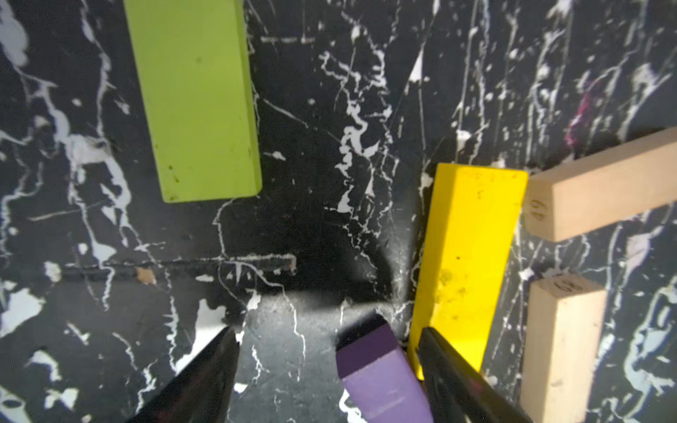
<question>How far away from the viewer does the purple block at pixel [377, 376] sit?
Options: 102 mm | 47 mm | 477 mm | 221 mm</question>
<answer>102 mm</answer>
<question>Verify: TCP axis passes within 50 mm of the lime green block at pixel [189, 41].
Options: Yes | No</question>
<answer>No</answer>
<question>In the wrist view, how should the gripper be shifted to sit in line with the yellow block at pixel [476, 204]?
Options: right: 54 mm; up: 49 mm | right: 54 mm; down: 49 mm | left: 54 mm; down: 49 mm | left: 54 mm; up: 49 mm</question>
<answer>right: 54 mm; up: 49 mm</answer>
<question>What advance is still needed to bring the fingertips level with the yellow block at pixel [476, 204]? In mm, please.</question>
<answer>17 mm.</answer>
<question>Does the purple block at pixel [377, 376] lie on the left-hand or right-hand side of the gripper?
Options: left | right</question>
<answer>right</answer>
<question>how far is the lime green block at pixel [189, 41] in front of gripper along the direction its pointing
In mm, please.</question>
<answer>19 mm.</answer>
